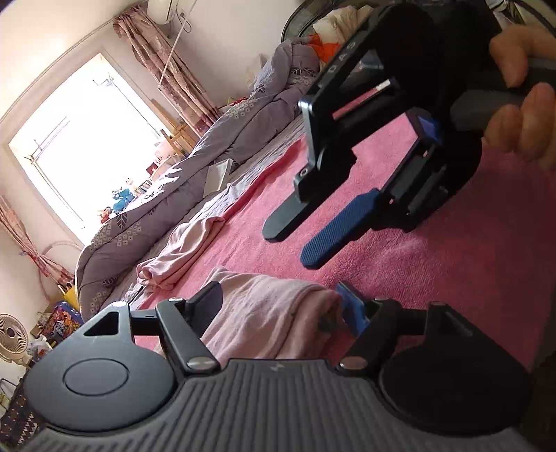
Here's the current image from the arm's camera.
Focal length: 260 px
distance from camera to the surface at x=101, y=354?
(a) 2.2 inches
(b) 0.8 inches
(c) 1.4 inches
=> (a)
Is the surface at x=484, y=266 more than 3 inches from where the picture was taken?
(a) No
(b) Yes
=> (b)
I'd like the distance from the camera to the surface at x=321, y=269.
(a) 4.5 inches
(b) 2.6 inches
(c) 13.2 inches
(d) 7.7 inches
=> (d)
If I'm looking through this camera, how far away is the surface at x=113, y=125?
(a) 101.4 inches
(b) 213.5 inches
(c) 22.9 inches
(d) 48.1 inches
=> (a)
